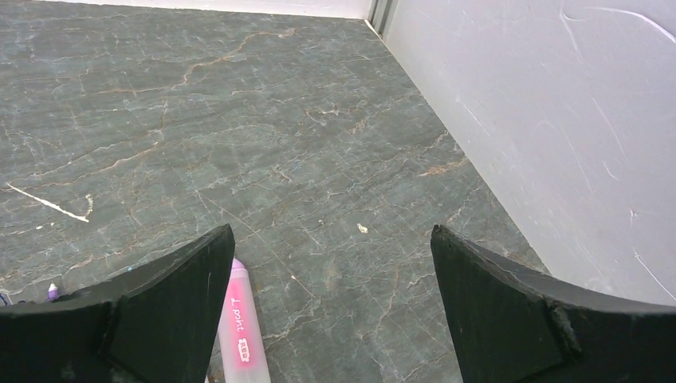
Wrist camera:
Can you tell how far point <198, 119> is from the camera? 32.5 centimetres.
How far is point <198, 119> located from the pink-marked pen @ <240, 329>? 20.9 centimetres.
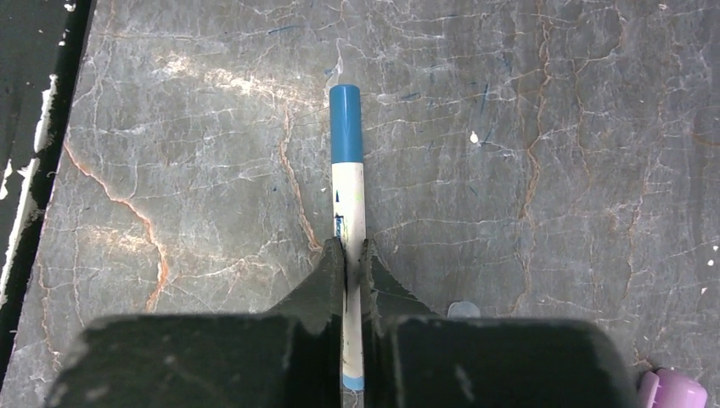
Can you tell how far the pen @ <348, 199> is from the camera? 14.5 centimetres.
How far is point <134, 82> located from the pen @ <348, 199>? 9.6 centimetres.
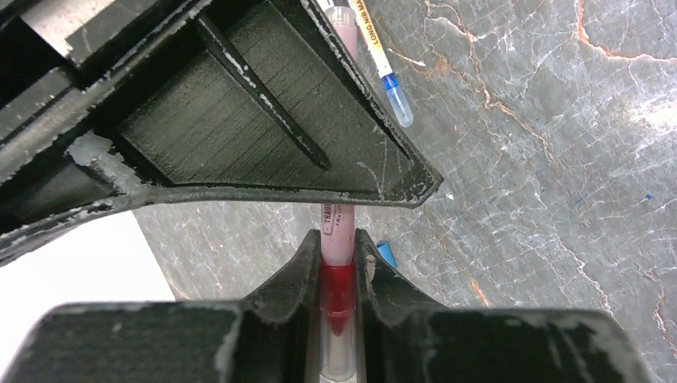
Can you tell how far point <302, 269> is from the camera? 9.6 centimetres.
How far is point <303, 290> located from point <302, 269>? 1.4 centimetres.
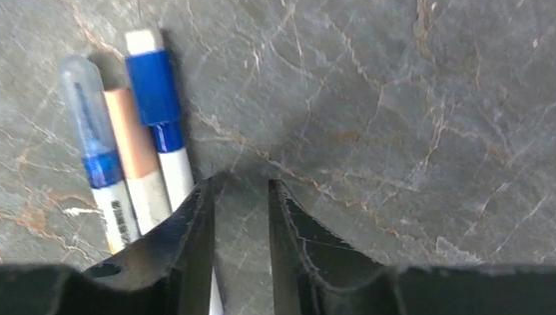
Can you tell how far point <90, 244> is from the camera? 16.0 centimetres.
How far is point <95, 237> located from the blue cap @ <154, 89>? 6.4 centimetres.
